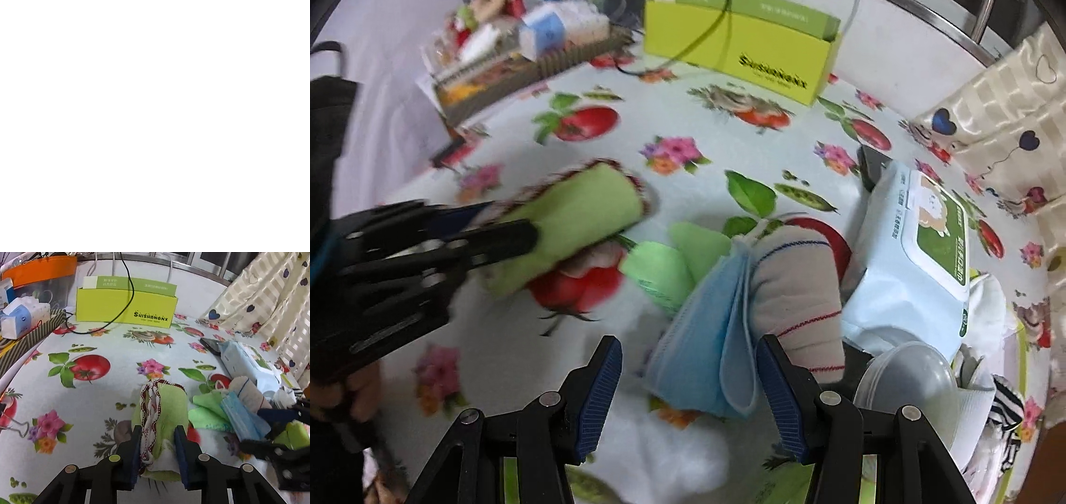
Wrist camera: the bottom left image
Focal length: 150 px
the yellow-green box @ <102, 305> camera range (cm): 33.5
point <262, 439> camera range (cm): 14.6
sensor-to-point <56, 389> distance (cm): 17.1
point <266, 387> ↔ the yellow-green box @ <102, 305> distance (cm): 41.1
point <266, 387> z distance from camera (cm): 20.5
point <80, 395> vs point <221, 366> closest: point <80, 395>
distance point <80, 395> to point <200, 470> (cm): 16.5
